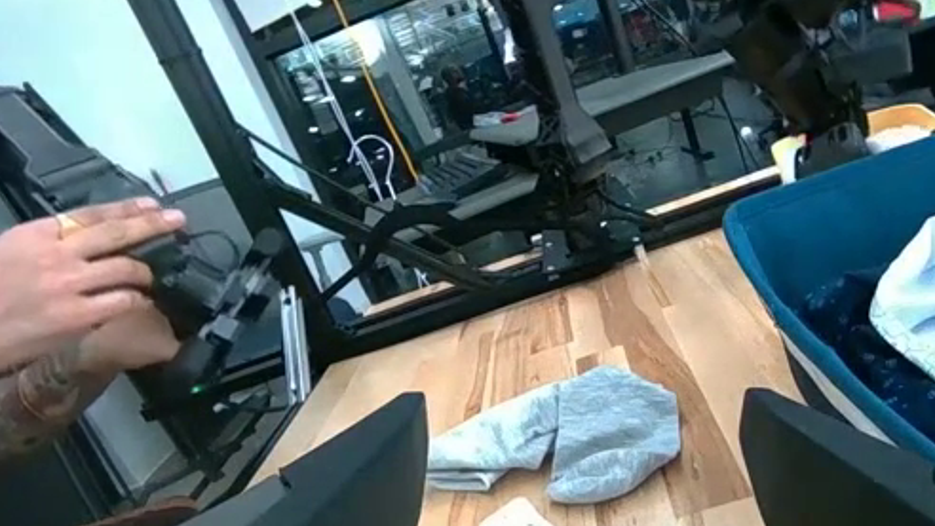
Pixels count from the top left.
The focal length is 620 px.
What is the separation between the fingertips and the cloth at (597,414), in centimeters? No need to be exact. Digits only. 32
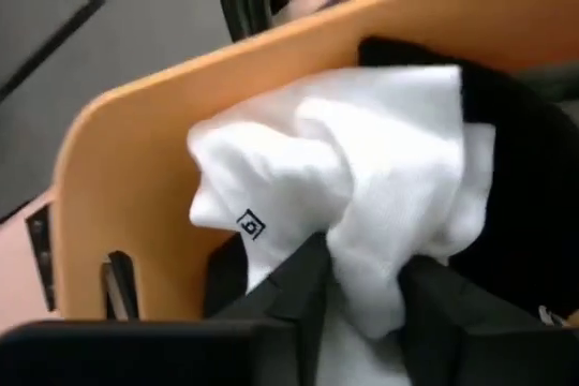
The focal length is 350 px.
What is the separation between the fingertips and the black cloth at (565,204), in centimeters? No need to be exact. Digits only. 7
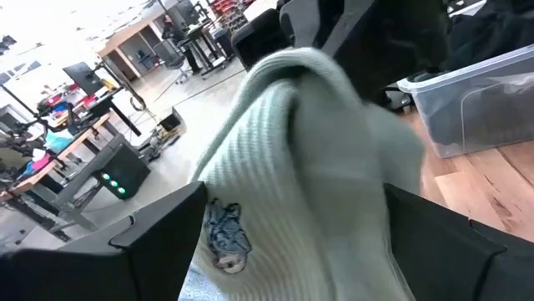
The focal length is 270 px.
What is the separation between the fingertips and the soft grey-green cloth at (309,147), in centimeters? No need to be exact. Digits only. 3
